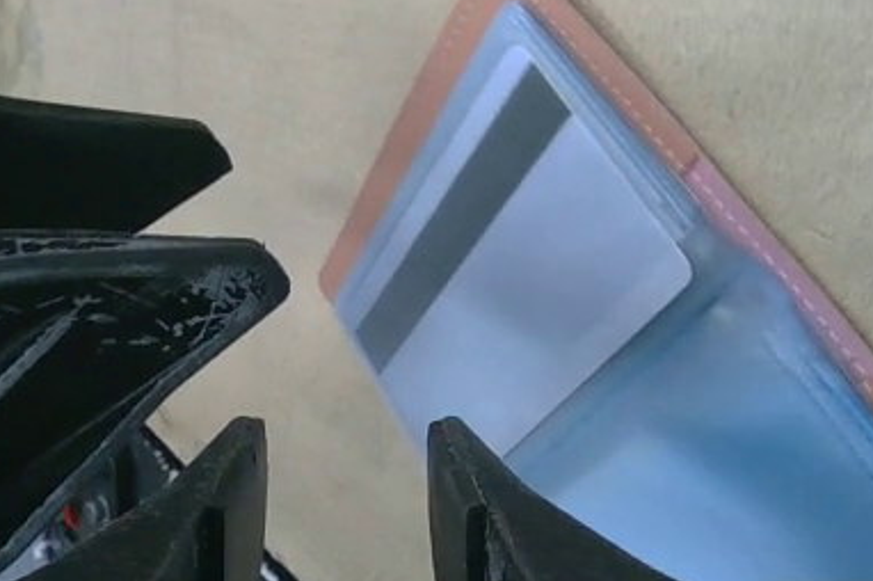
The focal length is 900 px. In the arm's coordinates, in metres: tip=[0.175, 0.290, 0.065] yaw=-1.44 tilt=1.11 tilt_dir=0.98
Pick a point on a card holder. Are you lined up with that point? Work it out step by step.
Card holder: at (549, 273)
Spot straight below the gripper: (544, 388)
Offset right in the image ~ 0.000 m
Offset up in the image ~ 0.022 m
Image right, in the arm's axes = (cos(yaw), sin(yaw)) = (cos(-1.44), sin(-1.44)) = (0.130, -0.991)
Image up, in the arm's axes = (-sin(yaw), cos(yaw)) = (0.991, 0.130)
Move = offset right * image right + offset up * image up = 0.000 * (0.130, -0.991) + 0.022 * (0.991, 0.130) = (0.022, 0.003) m
Target = tip + move = (0.175, 0.290) + (0.022, 0.003) = (0.197, 0.293) m
Length of the move = sqrt(0.022**2 + 0.003**2) = 0.022 m
Lined up (within 0.02 m)? 0.022 >= 0.02, so no
